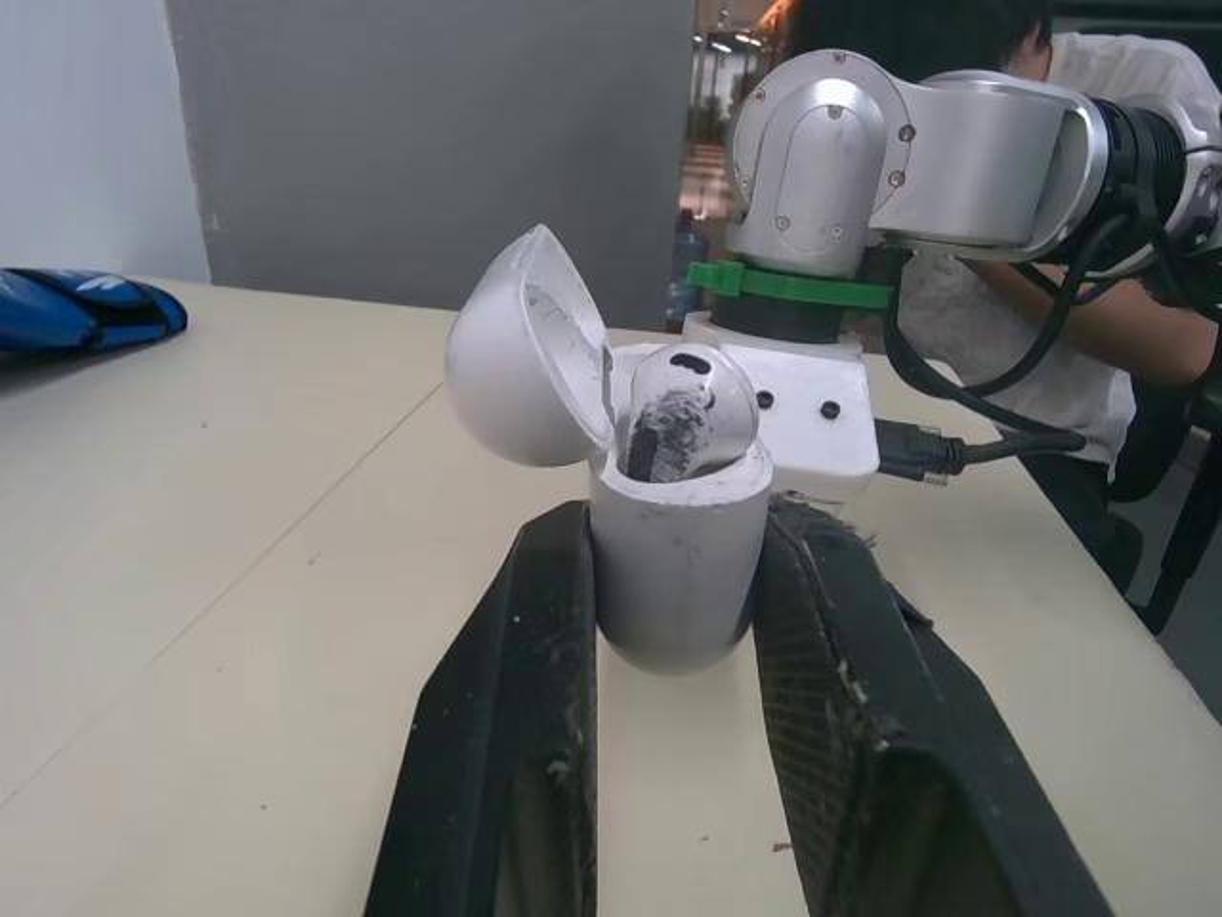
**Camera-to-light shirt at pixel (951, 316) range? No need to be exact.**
877 mm

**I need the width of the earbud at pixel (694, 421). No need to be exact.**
14 mm

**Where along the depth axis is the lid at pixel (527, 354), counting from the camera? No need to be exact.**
70 mm

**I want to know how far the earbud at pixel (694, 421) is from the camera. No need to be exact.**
80 mm

